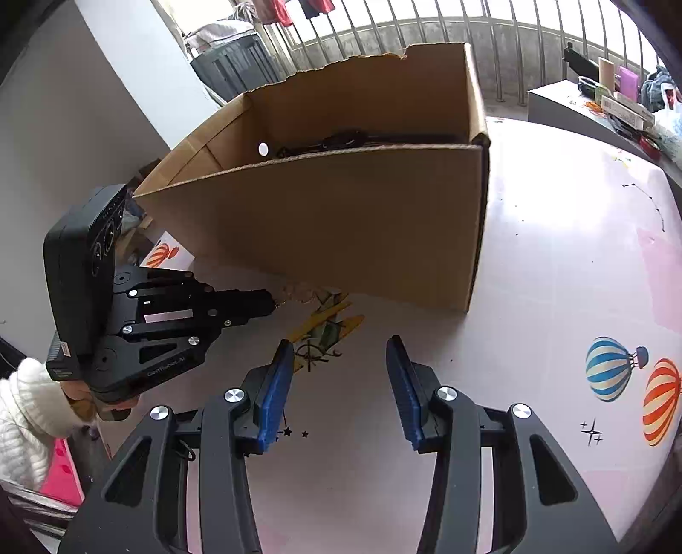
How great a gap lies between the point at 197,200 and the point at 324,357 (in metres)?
0.13

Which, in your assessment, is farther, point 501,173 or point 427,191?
point 501,173

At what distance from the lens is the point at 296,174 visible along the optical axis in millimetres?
94

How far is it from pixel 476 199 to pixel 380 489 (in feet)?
0.48

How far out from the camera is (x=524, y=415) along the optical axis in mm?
59

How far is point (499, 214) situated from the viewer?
174 millimetres

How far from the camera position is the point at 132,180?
1.02m

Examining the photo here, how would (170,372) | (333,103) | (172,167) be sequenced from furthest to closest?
(333,103) → (172,167) → (170,372)

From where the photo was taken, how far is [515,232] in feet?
0.53

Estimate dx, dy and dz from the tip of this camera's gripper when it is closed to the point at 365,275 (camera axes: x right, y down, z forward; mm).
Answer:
(14, -40, 24)

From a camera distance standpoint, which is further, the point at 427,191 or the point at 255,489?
the point at 255,489

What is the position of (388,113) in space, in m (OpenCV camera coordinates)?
(0.058, -0.193, 0.251)

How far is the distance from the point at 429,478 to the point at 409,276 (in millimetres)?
112

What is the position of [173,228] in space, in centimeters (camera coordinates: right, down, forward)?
(-16.0, -5.2, 21.4)

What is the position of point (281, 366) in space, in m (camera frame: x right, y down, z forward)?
(-0.023, 0.035, 0.101)

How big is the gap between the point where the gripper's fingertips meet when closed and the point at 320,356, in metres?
0.04

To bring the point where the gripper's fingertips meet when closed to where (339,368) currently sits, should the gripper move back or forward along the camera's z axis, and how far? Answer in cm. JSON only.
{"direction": "forward", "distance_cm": 2.7}

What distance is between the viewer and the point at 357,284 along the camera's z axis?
0.17 meters

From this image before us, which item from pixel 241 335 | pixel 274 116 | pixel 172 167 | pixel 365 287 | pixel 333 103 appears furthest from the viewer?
pixel 274 116

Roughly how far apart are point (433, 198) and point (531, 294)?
113mm

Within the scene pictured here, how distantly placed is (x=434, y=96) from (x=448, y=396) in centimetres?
27.6

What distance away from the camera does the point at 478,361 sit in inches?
5.07

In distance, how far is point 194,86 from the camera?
72.0cm

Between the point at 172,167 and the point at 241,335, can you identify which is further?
the point at 172,167

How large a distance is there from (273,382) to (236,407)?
0.066 ft

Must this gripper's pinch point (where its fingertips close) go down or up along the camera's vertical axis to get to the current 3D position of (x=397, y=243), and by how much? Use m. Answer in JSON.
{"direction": "up", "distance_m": 0.053}

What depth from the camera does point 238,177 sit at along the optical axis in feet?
0.35
